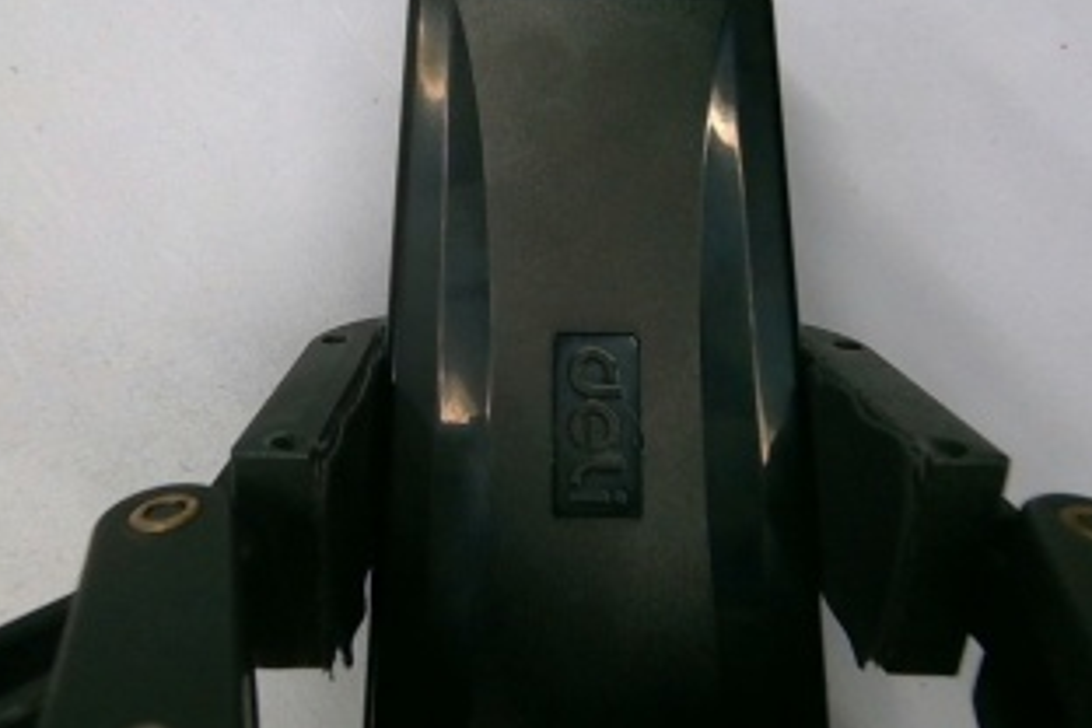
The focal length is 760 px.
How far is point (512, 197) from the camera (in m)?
0.08
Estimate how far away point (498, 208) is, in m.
0.08
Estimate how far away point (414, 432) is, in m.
0.07
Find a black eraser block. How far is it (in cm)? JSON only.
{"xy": [586, 334], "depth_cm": 7.6}
